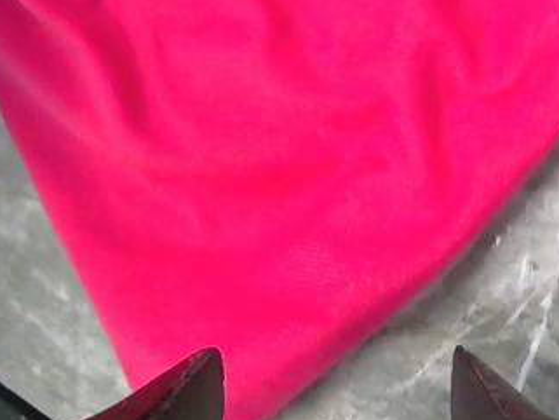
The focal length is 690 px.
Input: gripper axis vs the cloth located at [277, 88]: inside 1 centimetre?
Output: No.
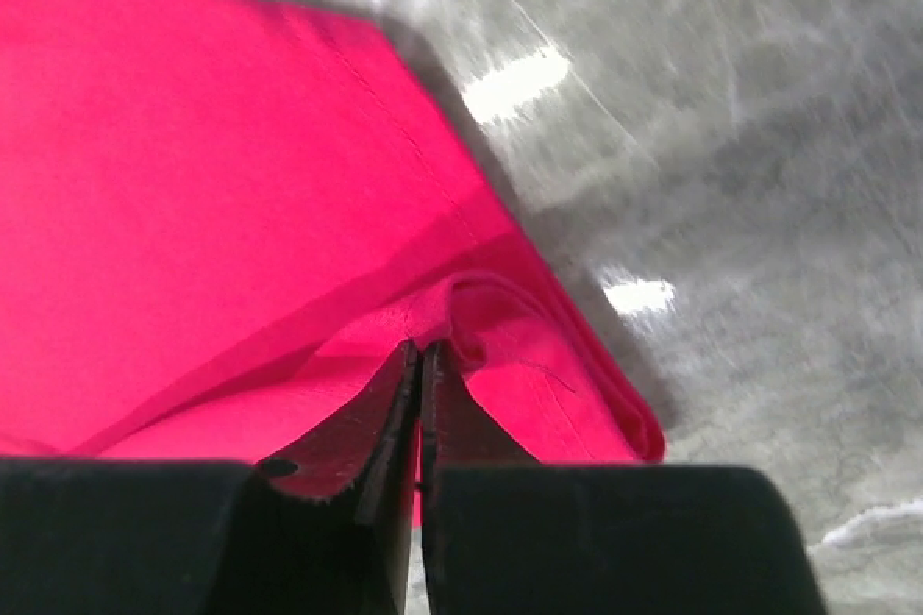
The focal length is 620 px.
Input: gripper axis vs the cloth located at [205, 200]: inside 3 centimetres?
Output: No.
